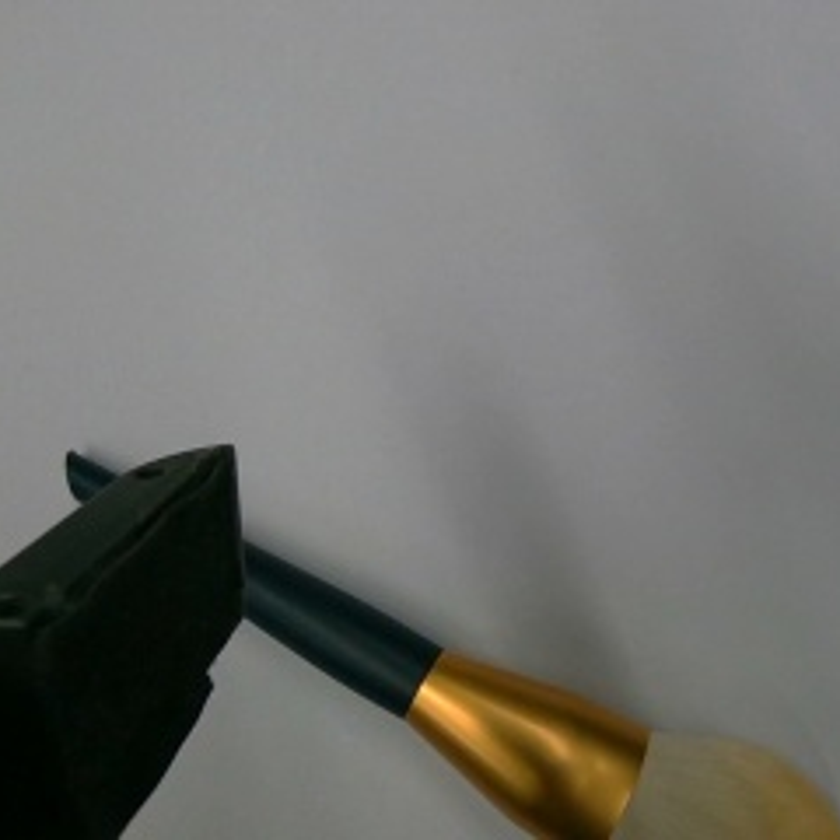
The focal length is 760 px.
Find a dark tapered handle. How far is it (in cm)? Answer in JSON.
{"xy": [341, 635], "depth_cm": 16.1}
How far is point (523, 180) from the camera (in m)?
0.205
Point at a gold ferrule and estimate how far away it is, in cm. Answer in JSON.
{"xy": [547, 750], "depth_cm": 15.1}
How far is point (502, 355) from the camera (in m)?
0.193
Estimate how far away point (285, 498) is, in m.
0.182
